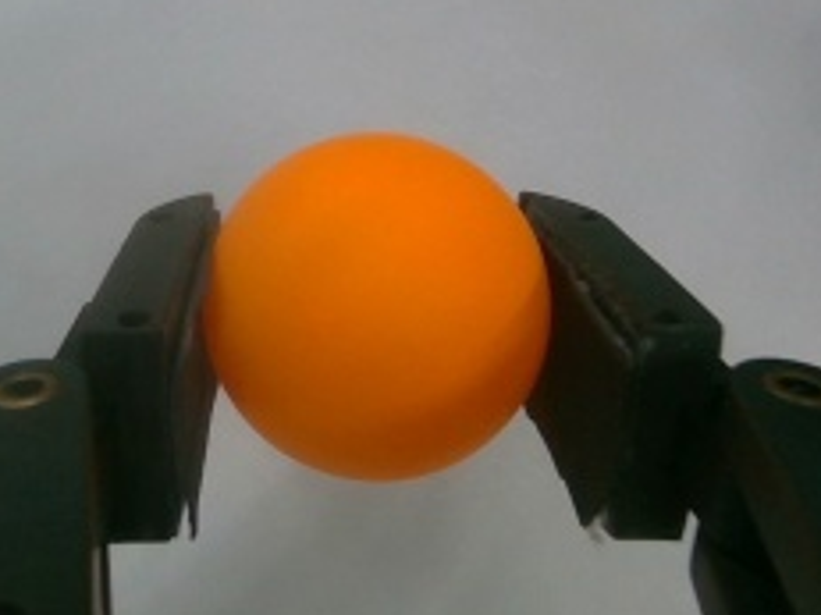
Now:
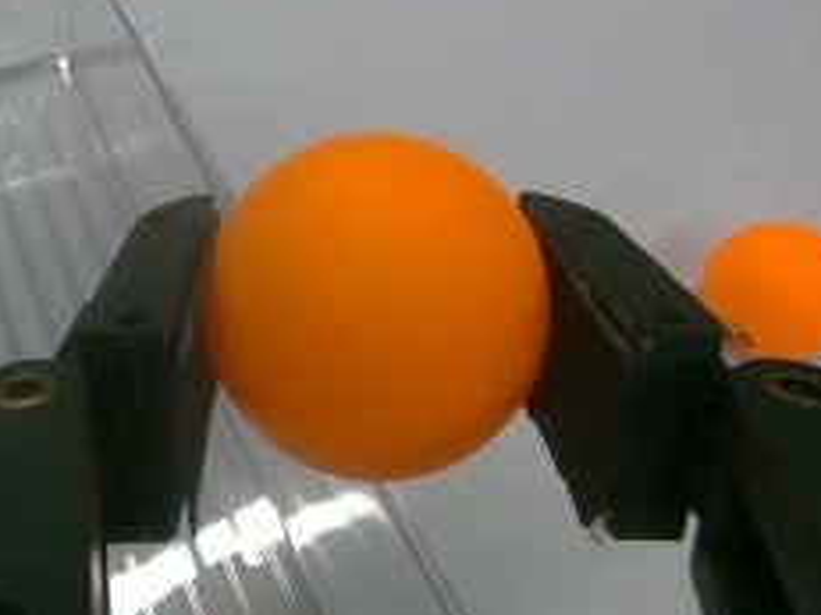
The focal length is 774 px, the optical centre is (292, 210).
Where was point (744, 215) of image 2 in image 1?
hidden
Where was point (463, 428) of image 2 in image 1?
on the gripper
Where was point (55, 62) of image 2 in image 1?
out of view
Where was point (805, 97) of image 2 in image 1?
[428, 26]
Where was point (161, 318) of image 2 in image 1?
on the gripper
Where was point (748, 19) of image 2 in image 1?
out of view
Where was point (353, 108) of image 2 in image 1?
out of view
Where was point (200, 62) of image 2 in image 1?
out of view
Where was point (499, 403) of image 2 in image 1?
on the gripper
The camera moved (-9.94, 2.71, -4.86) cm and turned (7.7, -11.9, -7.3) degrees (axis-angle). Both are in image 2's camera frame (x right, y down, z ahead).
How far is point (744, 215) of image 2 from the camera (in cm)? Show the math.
In image 1: hidden, so can't triangulate
Depth ≈ 27.2 cm
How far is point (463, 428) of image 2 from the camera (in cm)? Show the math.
In image 1: it moves with the camera, so can't triangulate
Depth ≈ 7.3 cm
